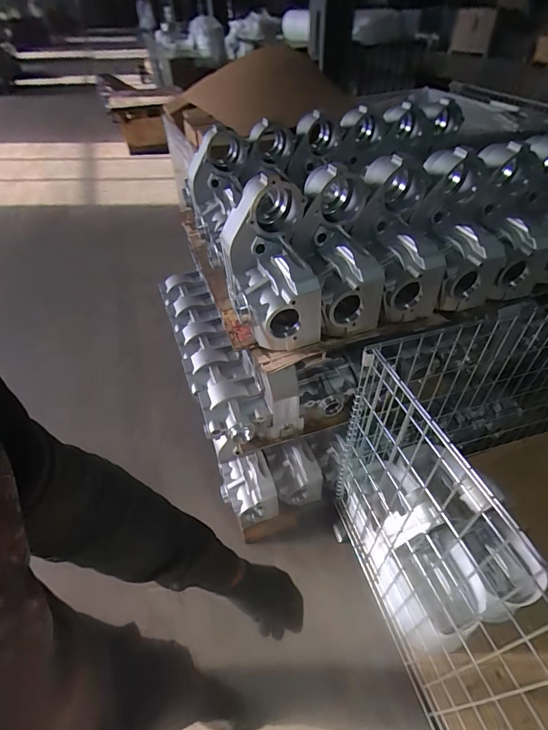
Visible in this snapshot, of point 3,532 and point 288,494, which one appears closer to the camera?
point 3,532

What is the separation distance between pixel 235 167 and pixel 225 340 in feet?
1.86

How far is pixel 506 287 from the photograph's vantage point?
39.17 inches

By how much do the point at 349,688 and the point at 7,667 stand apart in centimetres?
114.8

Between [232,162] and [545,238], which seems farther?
[232,162]

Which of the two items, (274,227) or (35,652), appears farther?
(274,227)

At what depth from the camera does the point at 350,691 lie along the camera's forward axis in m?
1.03

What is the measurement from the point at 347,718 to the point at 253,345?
3.366 feet

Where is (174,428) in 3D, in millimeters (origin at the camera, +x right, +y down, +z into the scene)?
(-484, 309, 1869)

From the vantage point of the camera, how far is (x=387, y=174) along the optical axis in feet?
2.95

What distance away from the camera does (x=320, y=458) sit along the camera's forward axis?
1327mm

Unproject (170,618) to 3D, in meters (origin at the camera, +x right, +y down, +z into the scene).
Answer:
(-0.323, 0.791, 1.194)

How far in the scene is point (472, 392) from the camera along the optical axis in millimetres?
1137

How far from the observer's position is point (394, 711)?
3.307 ft

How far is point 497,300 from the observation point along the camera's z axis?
102.0 centimetres

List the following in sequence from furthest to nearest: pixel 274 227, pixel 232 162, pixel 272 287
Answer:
pixel 232 162
pixel 274 227
pixel 272 287

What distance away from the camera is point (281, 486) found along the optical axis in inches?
49.82

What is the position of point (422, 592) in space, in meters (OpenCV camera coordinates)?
(0.395, 0.604, 1.017)

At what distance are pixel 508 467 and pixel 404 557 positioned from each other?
0.61 m

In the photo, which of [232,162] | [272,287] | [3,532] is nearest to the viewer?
[3,532]

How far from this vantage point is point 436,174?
0.92m

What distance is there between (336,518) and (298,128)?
128.7 cm

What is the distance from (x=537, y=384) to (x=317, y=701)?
1118 millimetres
